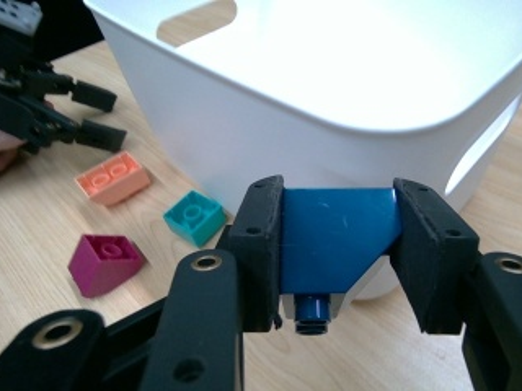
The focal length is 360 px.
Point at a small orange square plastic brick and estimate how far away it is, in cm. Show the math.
Position in the image: (118, 176)
Endpoints: (87, 194), (140, 166)
Size in the image = sqrt((140 - 87)**2 + (194 - 166)**2) = 60 px
Real size ~ 4.9 cm
Distance = focal length * real size / size in the image = 360 * 4.9 / 60 = 29.4 cm
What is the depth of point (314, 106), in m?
0.372
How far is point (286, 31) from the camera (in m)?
0.349
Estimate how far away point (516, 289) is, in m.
0.063
